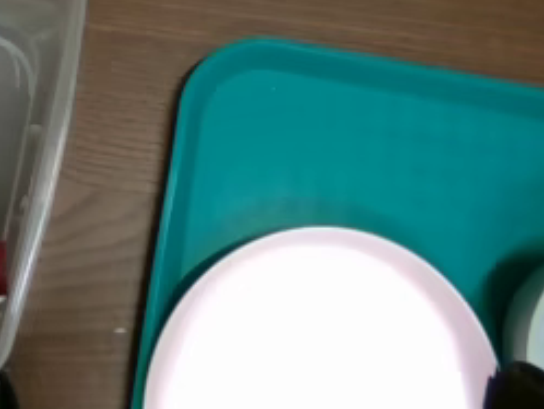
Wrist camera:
**Question:** What's the as-the-crow-flies distance from the surface at (173,29) to the surface at (68,53)?
**Answer:** 0.123m

**Question:** depth from camera for the surface at (261,40)
**Answer:** 0.389m

**Question:** How far does the surface at (464,42) lie from the point of view of this shot?
**Answer:** 0.440m

**Question:** Find the real distance, not the image one, between the surface at (90,123) and the surface at (464,42).
**Answer:** 0.227m

**Question:** is the surface at (90,123) further away than 0.6m from cam
Answer yes or no.
**Answer:** no

**Question:** Need depth of the surface at (173,29) from the camera.
**Answer:** 0.390m

**Question:** How much distance separates the camera from the surface at (68,53)?
**Answer:** 0.276m

